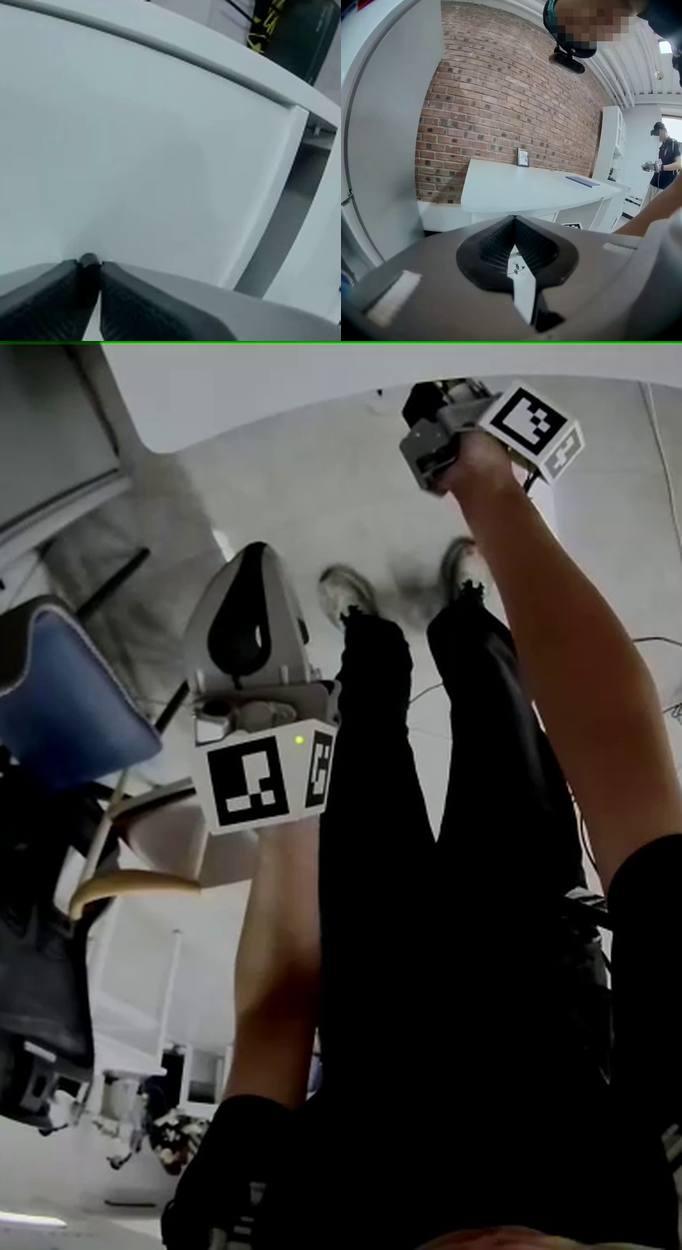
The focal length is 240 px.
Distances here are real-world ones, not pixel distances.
I'm wondering how far point <188, 10> is from point <102, 231>.
Answer:
22.2 inches
closer one? point <188, 10> / point <10, 10>
Answer:
point <10, 10>
I'd like the distance from the camera to point <109, 273>.
Answer:
3.8 inches
How far away does point <118, 250> sit from the point where this was shot?
Answer:
4.4 inches
What depth does the camera see point <85, 96> at?
Answer:
3.5 inches
How far away does point <234, 7> sit from the point where this was shot?
Answer:
24.4 inches
I'd like the distance from the camera to point <102, 231>.
Answer:
4.2 inches
